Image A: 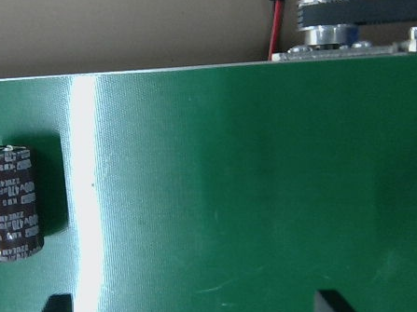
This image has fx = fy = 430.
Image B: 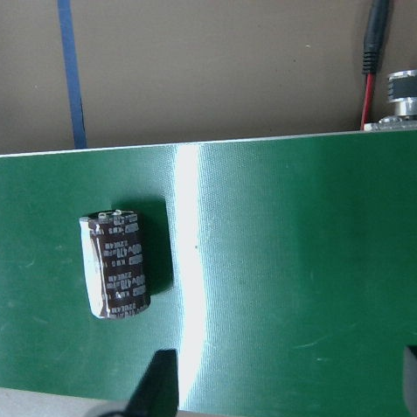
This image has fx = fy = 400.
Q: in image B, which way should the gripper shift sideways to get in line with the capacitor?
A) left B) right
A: A
